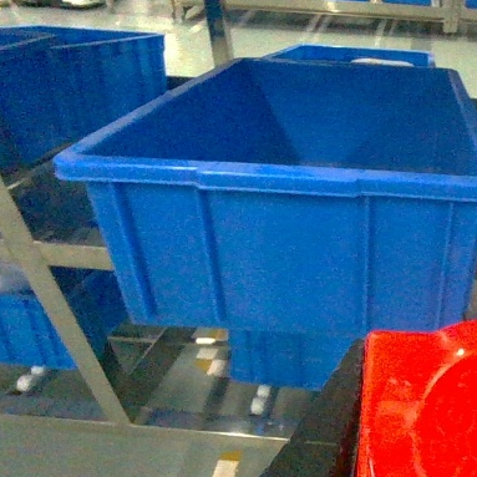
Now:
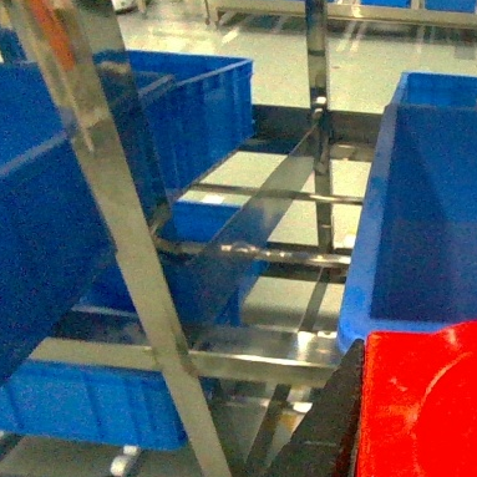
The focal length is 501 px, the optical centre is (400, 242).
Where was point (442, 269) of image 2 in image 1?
hidden
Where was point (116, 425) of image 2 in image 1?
[23, 348]
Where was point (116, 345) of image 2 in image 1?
out of view
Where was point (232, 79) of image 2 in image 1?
[138, 49]
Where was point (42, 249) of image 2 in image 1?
out of view
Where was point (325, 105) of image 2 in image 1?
hidden
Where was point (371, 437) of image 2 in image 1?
on the gripper
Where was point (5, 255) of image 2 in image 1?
out of view
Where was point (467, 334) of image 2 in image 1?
on the gripper
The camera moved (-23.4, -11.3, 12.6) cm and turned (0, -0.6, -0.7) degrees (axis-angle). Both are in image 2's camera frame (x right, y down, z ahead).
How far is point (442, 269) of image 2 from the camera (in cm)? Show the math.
Same point in image 1: hidden, so can't triangulate
Depth by eye ≈ 63.8 cm
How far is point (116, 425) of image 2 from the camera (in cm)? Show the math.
Same point in image 1: (23, 348)
Lens distortion: small
Corrected for the turn = (23, 348) rotated by (0, 0.6, 0.7) degrees = (30, 343)
Disparity in x = 30 − 116 = -86 px
Pixels from centre = 30 − 400 = -370 px
Depth = (focal length × move right − pixels from centre × move ahead) / disparity = (501 × (-23.4) − (-370) × 12.6) / (-86) = (-11723.4 − (-4662)) / (-86) = -7061.4 / (-86) = 82.1 cm
